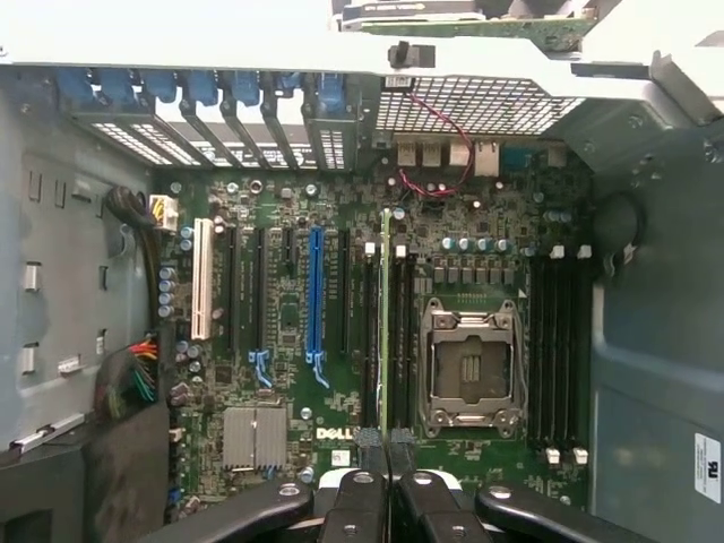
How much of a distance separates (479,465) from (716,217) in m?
0.223

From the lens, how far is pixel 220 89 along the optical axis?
8.66 inches

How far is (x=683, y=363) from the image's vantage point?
0.244m

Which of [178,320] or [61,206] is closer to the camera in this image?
[61,206]

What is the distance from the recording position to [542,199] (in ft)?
1.103

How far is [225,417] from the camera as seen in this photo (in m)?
0.320

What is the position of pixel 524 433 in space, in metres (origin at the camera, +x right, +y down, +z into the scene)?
(0.123, 0.118, 0.333)

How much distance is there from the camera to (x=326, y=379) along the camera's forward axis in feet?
1.078

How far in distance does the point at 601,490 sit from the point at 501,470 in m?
0.070

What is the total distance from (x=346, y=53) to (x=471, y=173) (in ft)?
0.504

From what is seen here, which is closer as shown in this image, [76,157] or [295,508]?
[295,508]

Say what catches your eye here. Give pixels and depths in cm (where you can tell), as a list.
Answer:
- open processor socket (470, 368): 33.0 cm
- ram (385, 317)

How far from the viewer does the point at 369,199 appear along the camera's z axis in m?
0.333

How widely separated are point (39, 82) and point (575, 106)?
277 mm

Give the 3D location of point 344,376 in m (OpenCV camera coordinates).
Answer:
(-0.012, 0.074, 0.331)

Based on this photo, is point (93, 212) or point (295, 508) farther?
point (93, 212)

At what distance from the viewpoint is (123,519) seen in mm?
245

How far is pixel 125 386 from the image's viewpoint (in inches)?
11.03
